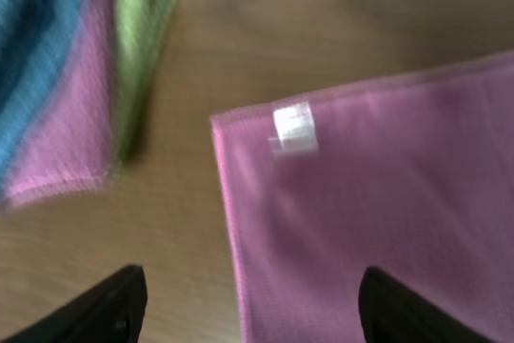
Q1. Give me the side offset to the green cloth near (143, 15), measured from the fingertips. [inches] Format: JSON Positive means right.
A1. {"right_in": -2.8}

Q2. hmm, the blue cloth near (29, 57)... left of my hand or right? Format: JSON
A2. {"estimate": "left"}

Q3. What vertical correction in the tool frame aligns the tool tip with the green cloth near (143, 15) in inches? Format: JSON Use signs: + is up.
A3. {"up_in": 3.0}

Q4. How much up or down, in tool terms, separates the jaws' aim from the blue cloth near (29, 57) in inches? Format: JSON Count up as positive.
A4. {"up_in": 2.2}

